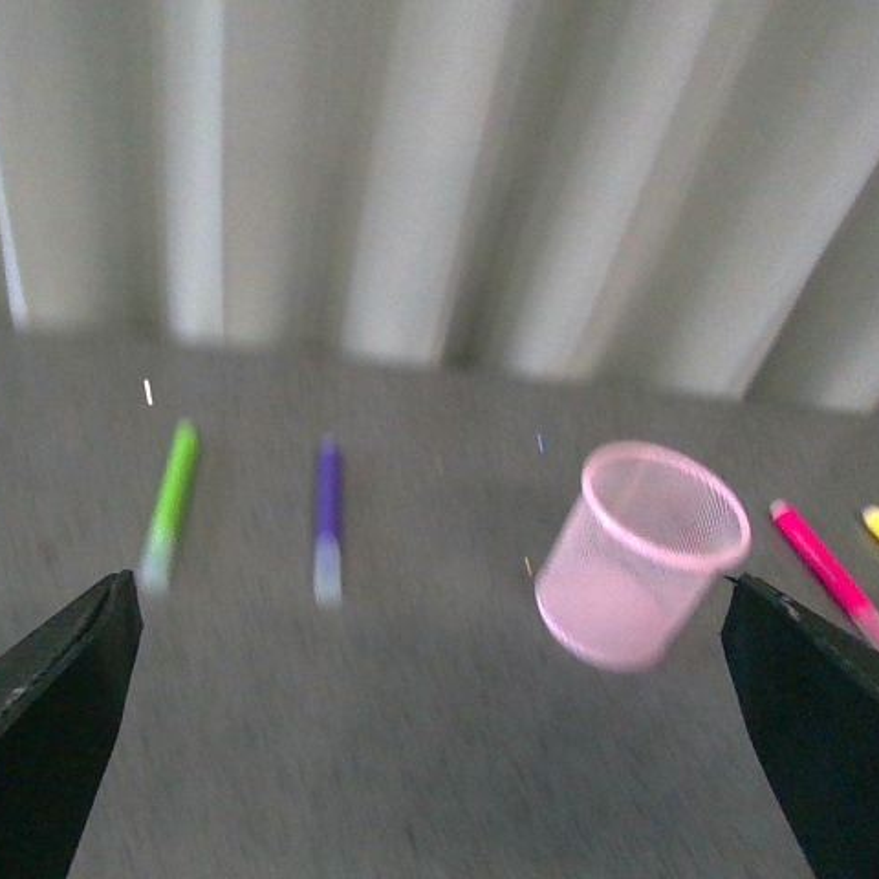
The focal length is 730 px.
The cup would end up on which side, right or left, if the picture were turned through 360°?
right
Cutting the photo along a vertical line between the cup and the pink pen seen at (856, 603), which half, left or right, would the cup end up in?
left
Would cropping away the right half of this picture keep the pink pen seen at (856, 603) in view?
no
